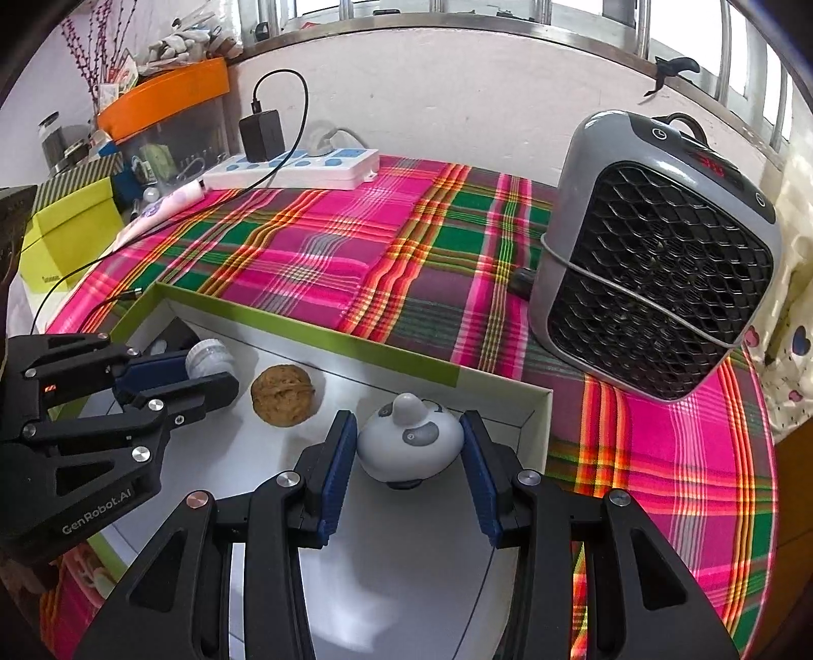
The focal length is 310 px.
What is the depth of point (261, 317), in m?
0.14
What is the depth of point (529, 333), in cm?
16.9
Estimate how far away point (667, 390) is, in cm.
11.7
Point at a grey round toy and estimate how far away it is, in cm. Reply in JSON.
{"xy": [409, 439], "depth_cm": 10.5}
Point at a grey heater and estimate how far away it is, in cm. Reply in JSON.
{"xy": [656, 264], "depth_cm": 9.1}
